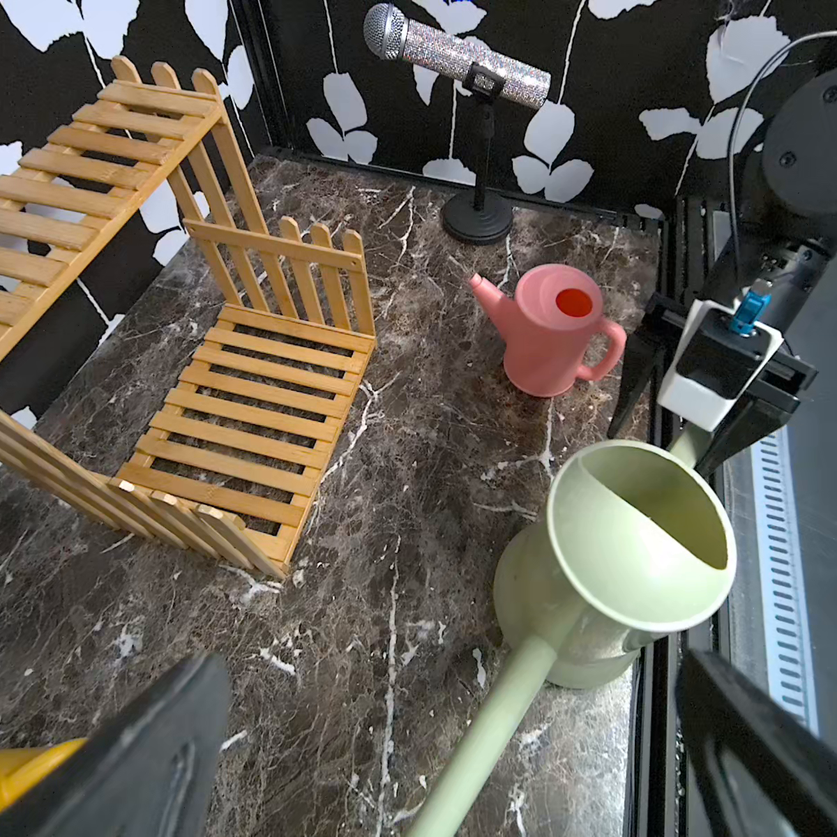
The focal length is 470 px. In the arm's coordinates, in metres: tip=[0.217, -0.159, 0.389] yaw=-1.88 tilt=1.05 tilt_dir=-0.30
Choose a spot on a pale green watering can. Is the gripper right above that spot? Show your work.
Pale green watering can: pixel (617, 570)
Where the gripper would land: (460, 722)
Error right in the picture ~ 0.092 m
Error up in the picture ~ 0.064 m
Picture right, in the arm's axes = (cos(yaw), sin(yaw)) = (cos(-1.88), sin(-1.88)) = (-0.304, -0.953)
Picture up, in the arm's axes = (-sin(yaw), cos(yaw)) = (0.953, -0.304)
Move = error right * picture right + error up * picture up = 0.092 * (-0.304, -0.953) + 0.064 * (0.953, -0.304) = (0.033, -0.107) m
New position = tip + move = (0.217, -0.159) + (0.033, -0.107) = (0.250, -0.266) m
Length of the move = sqrt(0.033**2 + (-0.107)**2) = 0.112 m
Lined up (within 0.02 m)? 0.112 >= 0.02, so no
